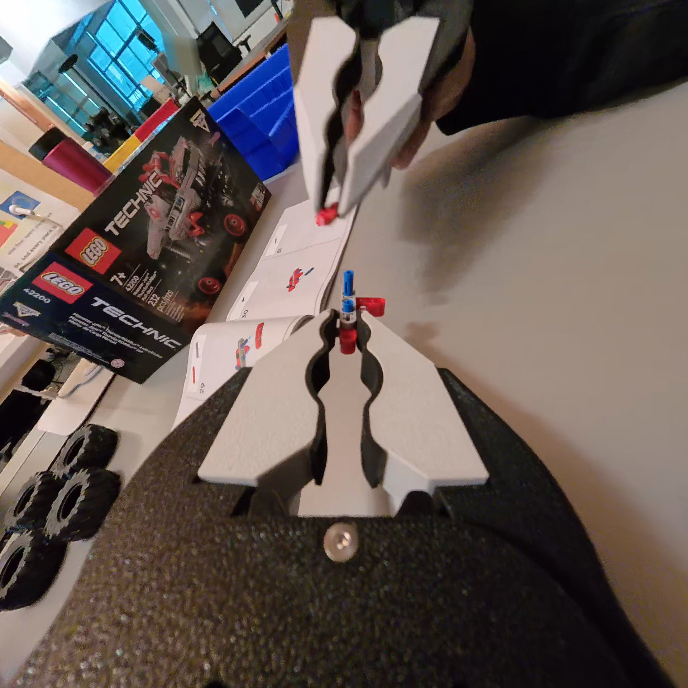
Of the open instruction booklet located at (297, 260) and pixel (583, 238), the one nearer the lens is pixel (583, 238).
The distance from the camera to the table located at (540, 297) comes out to 158 mm.
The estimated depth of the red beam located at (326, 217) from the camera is 137 mm.
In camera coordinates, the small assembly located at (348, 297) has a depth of 146 mm.
